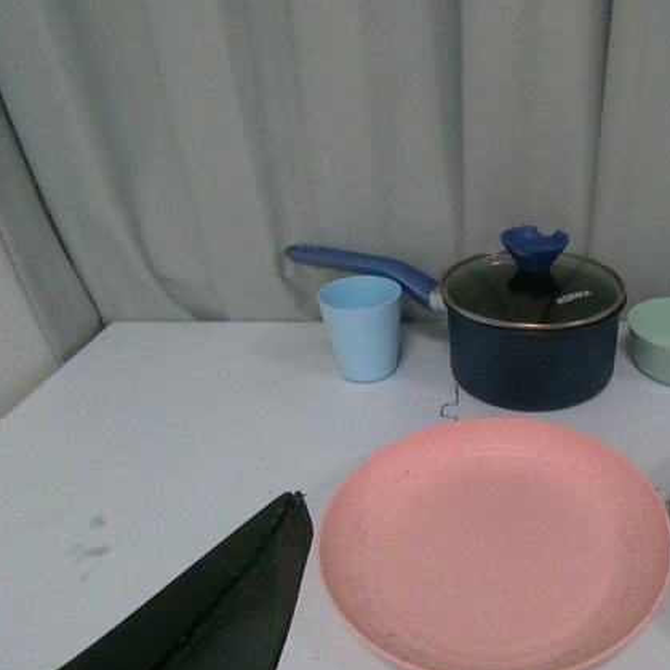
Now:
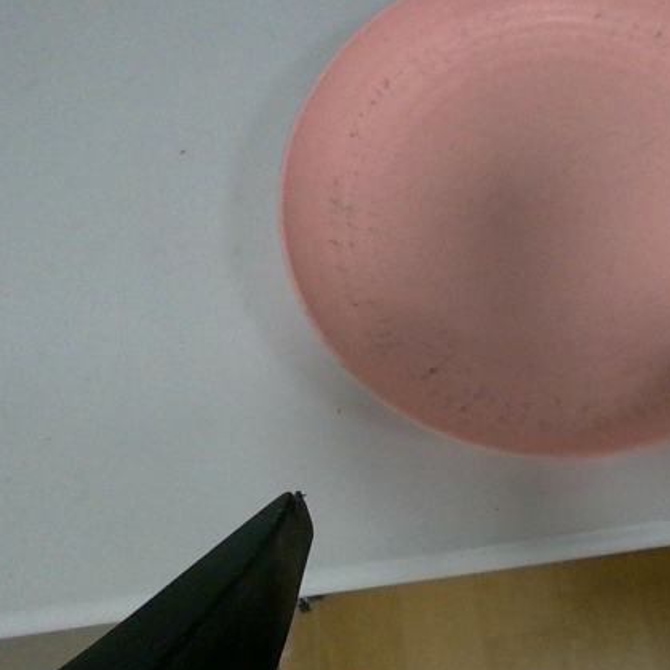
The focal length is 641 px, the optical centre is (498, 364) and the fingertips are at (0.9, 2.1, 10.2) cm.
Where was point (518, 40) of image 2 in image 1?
[491, 461]
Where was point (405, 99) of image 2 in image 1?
[415, 482]
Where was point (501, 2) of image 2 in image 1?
[484, 440]
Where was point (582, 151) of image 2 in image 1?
[518, 522]
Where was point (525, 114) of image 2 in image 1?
[487, 499]
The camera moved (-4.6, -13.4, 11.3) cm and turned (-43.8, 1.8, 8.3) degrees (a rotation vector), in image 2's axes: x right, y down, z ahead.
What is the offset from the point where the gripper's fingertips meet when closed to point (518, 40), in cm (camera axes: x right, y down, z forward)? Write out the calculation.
Match in image 1: (491, 461)
Lens distortion: small
Without the rotation = (491, 461) rotated by (43.8, -1.8, -8.3) degrees = (441, -84)
Shift in y = -84 - 40 = -124 px
Pixels from centre = -84 - 364 = -448 px
Depth = (focal length * move down - pixels from centre * move ahead) / shift = (641 * (-13.4) - (-448) * 11.3) / (-124) = (-8589.4 - (-5062.4)) / (-124) = -3527 / (-124) = 28.4 cm
Right of the camera = (x - centre x) * depth / focal length = (518 - 498) * 28.4 / 641 = 0.9 cm
Down from the camera = (y - centre y) * depth / focal length = (40 - 364) * 28.4 / 641 = -14.4 cm
Offset = (right, down, depth) - fingertips = (0.9, -14.4, 28.4) - (0.9, 2.1, 10.2) = (0.0, -16.5, 18.2) cm
Would the fingertips close on that exact spot? no
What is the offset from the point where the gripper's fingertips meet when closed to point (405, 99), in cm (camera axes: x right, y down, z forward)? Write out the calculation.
Match in image 1: (415, 482)
Lens distortion: small
Without the rotation = (415, 482) rotated by (43.8, -1.8, -8.3) degrees = (357, -40)
Shift in y = -40 - 99 = -139 px
Pixels from centre = -40 - 364 = -404 px
Depth = (focal length * move down - pixels from centre * move ahead) / shift = (641 * (-13.4) - (-404) * 11.3) / (-139) = (-8589.4 - (-4565.2)) / (-139) = -4024.2 / (-139) = 29.0 cm
Right of the camera = (x - centre x) * depth / focal length = (405 - 498) * 29.0 / 641 = -4.2 cm
Down from the camera = (y - centre y) * depth / focal length = (99 - 364) * 29.0 / 641 = -12.0 cm
Offset = (right, down, depth) - fingertips = (-4.2, -12.0, 29.0) - (0.9, 2.1, 10.2) = (-5.1, -14.1, 18.8) cm
Would the fingertips close on that exact spot? no
